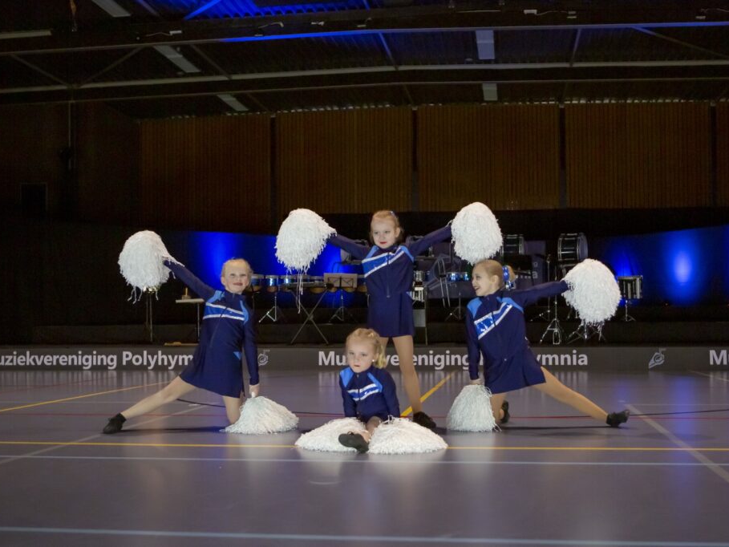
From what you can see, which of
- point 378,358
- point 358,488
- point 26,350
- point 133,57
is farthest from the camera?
point 133,57

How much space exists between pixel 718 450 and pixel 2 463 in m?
2.98

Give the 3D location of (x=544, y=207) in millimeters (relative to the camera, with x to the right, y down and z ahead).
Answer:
(3564, -1307, 15493)

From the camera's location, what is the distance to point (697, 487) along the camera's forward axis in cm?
263

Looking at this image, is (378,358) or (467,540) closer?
(467,540)

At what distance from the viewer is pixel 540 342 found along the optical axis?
10300mm

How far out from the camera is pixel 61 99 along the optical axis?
1405 centimetres

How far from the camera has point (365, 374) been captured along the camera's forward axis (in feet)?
12.4

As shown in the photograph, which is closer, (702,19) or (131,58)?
(702,19)

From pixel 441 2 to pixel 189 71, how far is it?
4.97 metres

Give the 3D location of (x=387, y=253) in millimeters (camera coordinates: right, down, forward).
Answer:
(129, -114, 4368)

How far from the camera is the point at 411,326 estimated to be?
14.4 feet

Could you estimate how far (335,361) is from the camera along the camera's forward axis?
9.16 meters

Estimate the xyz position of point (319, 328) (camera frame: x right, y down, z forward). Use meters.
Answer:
(-0.63, 0.77, 10.93)

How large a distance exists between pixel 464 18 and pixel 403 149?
553cm

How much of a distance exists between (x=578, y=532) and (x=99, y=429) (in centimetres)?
291

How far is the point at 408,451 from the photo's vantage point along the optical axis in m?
3.35

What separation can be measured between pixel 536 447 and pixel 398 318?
1.13m

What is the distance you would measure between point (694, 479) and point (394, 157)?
44.7ft

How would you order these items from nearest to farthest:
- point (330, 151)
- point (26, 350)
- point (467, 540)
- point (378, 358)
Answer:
point (467, 540)
point (378, 358)
point (26, 350)
point (330, 151)

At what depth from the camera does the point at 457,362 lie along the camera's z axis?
899 cm

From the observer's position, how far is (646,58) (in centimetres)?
1337
